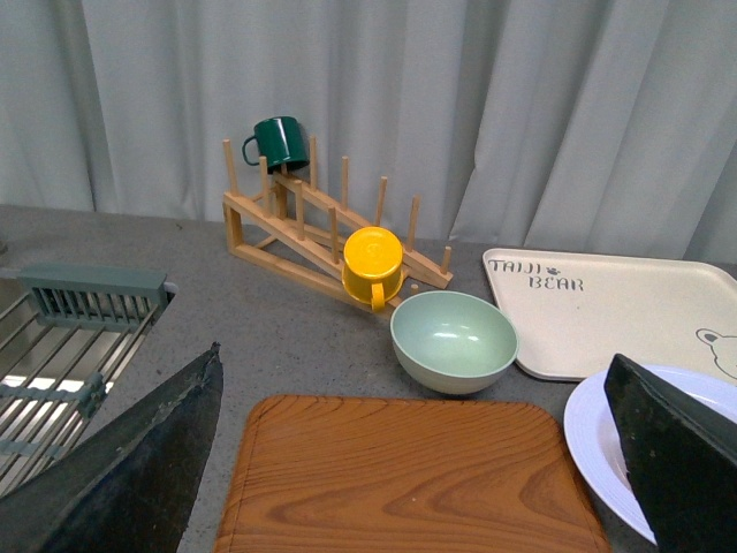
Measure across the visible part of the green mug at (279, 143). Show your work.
True span ≈ 10.8 cm
Opposite edges: (241, 148), (307, 141)
Span in the image = √((307 - 241)² + (148 - 141)²) = 66 px
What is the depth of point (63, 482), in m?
0.06
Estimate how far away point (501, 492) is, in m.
0.39
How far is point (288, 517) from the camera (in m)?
0.36
